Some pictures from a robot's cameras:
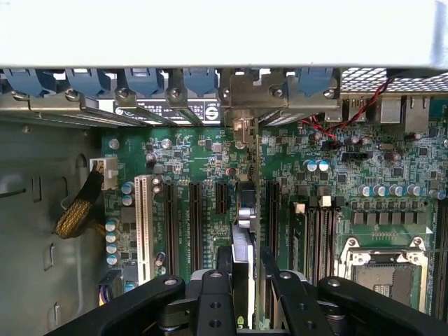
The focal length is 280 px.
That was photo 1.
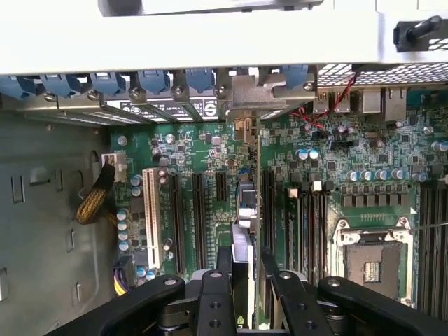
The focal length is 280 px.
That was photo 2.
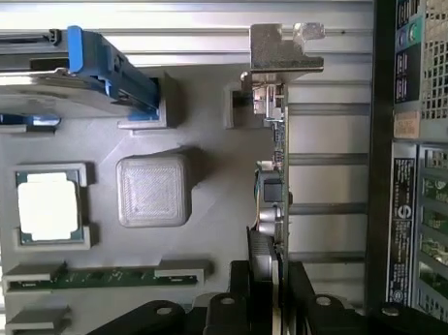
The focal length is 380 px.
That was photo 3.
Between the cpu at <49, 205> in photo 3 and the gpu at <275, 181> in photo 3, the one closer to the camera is the gpu.
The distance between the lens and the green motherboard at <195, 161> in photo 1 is 22 cm.
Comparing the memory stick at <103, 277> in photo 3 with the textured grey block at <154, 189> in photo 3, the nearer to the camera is the textured grey block.
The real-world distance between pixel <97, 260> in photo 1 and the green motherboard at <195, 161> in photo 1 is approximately 11 cm.
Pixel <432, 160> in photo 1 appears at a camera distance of 22 cm.
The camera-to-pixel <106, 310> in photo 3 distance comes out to 30 cm.
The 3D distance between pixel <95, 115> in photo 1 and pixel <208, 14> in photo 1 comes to 9 cm.
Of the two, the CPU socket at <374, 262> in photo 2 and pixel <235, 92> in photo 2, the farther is the CPU socket at <374, 262> in photo 2.
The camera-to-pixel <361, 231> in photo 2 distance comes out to 24 cm.
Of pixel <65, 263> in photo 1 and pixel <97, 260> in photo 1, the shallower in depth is pixel <65, 263> in photo 1.
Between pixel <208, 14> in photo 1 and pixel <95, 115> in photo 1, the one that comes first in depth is pixel <208, 14> in photo 1.
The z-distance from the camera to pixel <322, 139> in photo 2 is 24 cm.
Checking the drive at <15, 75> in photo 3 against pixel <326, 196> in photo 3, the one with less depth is the drive at <15, 75> in photo 3.
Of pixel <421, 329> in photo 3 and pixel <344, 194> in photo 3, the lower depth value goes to pixel <421, 329> in photo 3.
